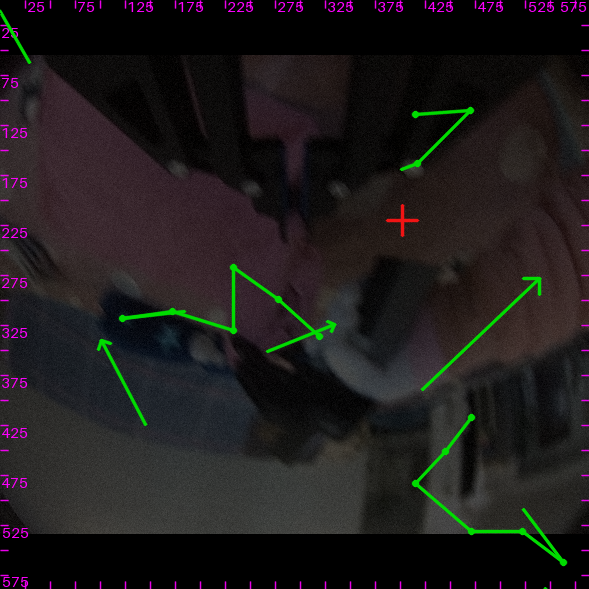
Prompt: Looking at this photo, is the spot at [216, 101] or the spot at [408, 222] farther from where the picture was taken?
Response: spot at [408, 222]

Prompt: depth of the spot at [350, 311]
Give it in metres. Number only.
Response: 0.15

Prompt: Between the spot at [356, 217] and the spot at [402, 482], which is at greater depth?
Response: spot at [402, 482]

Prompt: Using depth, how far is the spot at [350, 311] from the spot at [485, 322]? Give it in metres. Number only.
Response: 0.09

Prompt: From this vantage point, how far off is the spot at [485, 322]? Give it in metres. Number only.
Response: 0.10

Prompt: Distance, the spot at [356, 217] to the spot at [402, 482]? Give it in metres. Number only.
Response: 4.47

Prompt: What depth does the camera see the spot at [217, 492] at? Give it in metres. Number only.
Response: 0.93

